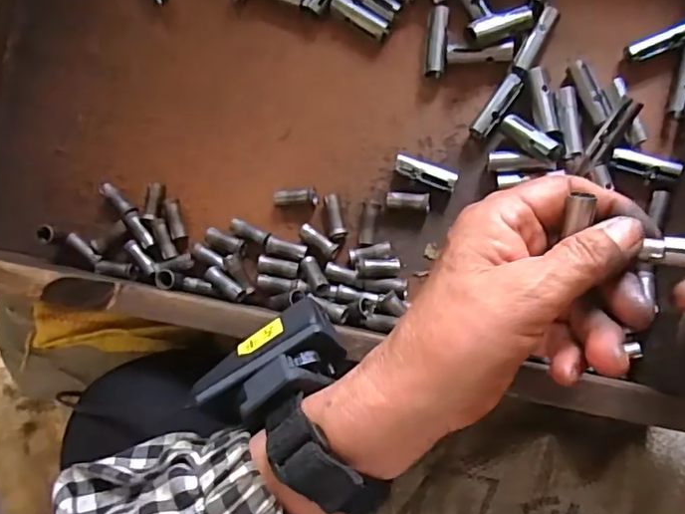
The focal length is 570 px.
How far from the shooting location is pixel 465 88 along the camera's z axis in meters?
0.34

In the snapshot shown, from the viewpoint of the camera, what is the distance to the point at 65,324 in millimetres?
383

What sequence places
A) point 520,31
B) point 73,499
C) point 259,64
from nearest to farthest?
point 73,499 < point 520,31 < point 259,64

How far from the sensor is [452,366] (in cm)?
20.8

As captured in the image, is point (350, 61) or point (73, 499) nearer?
point (73, 499)

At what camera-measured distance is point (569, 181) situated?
241 millimetres

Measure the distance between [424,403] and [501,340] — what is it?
0.04 meters

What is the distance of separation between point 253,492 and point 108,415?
0.14 meters

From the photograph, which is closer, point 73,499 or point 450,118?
point 73,499

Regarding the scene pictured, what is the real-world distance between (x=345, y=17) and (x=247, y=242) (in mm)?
144

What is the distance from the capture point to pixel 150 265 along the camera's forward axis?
1.179 ft

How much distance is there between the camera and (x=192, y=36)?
1.255 ft

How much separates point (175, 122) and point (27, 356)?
0.662 ft

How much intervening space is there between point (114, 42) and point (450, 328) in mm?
307

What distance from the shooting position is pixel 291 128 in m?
0.37

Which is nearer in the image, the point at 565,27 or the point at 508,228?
the point at 508,228

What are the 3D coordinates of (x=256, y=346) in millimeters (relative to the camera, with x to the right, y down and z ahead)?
(-40, 42, 264)

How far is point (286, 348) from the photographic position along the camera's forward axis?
0.25 meters

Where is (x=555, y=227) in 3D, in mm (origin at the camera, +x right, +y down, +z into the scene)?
(90, -12, 241)

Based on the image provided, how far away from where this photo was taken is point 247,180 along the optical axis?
0.37m

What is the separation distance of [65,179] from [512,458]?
1.087 ft

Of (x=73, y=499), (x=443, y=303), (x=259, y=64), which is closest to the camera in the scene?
(x=443, y=303)

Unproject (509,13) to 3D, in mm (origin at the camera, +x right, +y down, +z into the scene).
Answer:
(93, -133, 329)
